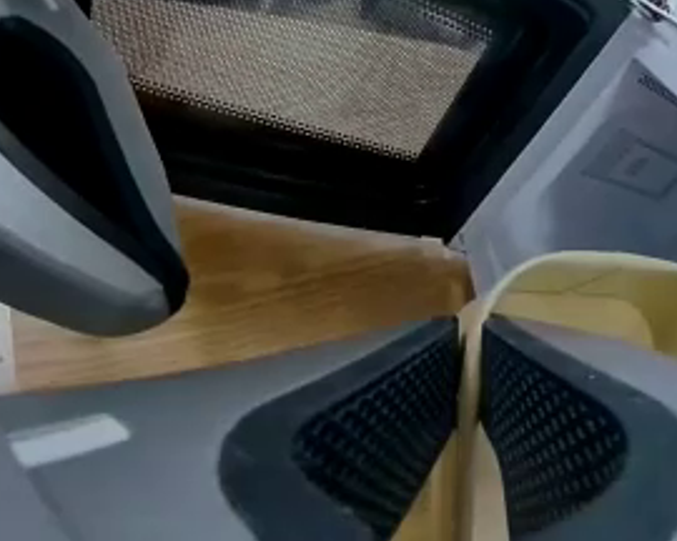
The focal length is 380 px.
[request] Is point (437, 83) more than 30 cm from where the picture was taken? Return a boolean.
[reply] false
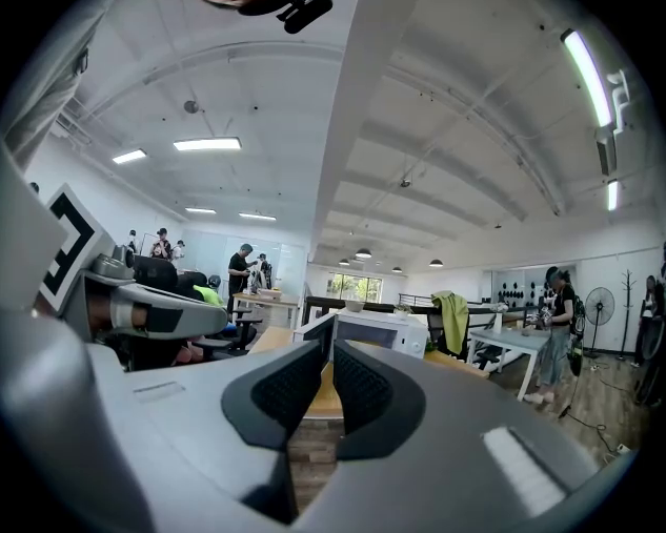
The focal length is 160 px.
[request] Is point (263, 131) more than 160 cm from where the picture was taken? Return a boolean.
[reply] true
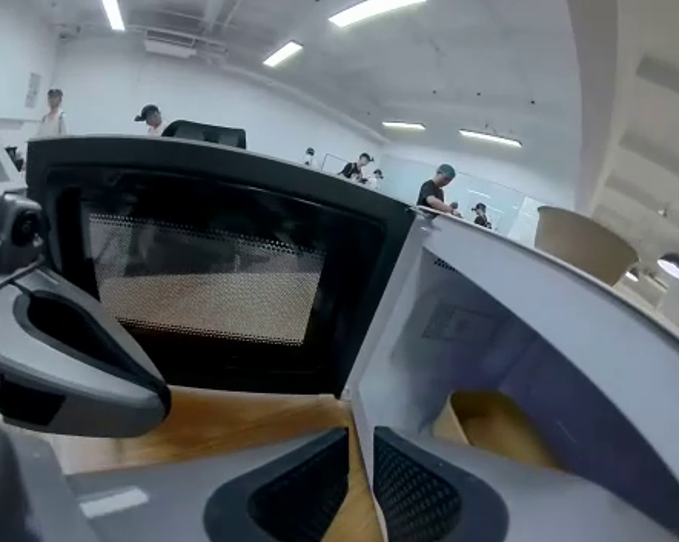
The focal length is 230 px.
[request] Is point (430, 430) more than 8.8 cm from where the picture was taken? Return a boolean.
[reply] true
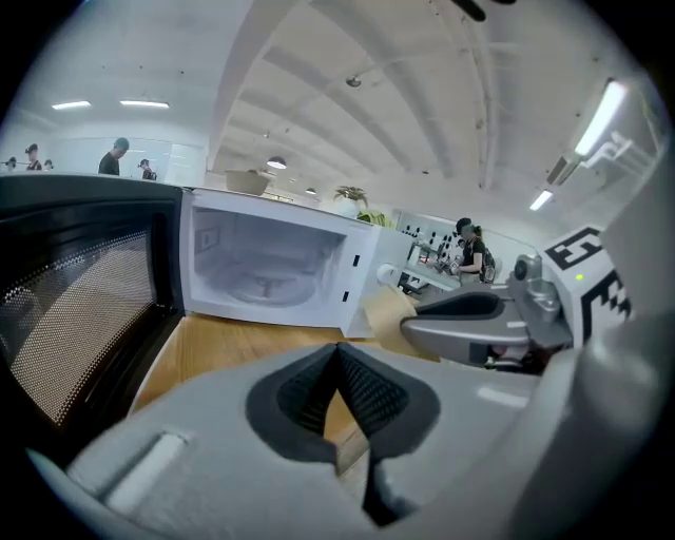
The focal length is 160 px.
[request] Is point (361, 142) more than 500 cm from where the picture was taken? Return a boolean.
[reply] false
